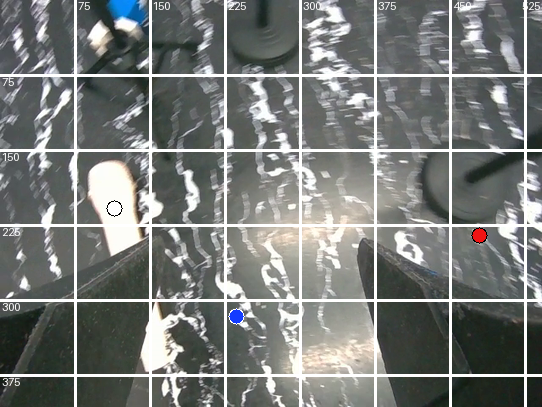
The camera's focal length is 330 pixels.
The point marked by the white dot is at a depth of 0.371 m.
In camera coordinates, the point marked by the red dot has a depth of 0.401 m.
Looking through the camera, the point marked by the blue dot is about 0.379 m away.
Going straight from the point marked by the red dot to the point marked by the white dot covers 0.433 m.
